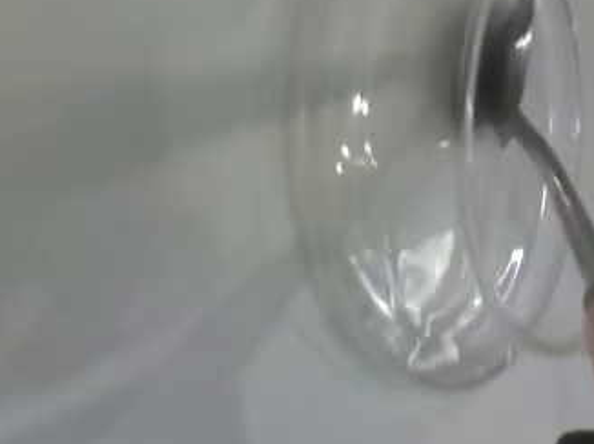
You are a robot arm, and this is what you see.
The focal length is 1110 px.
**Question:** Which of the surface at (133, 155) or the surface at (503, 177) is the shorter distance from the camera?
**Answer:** the surface at (133, 155)

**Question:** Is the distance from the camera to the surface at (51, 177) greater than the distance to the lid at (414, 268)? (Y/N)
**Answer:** N

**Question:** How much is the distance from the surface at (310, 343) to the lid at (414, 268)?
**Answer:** 3 cm

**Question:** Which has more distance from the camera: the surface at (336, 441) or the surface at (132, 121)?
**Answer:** the surface at (336, 441)

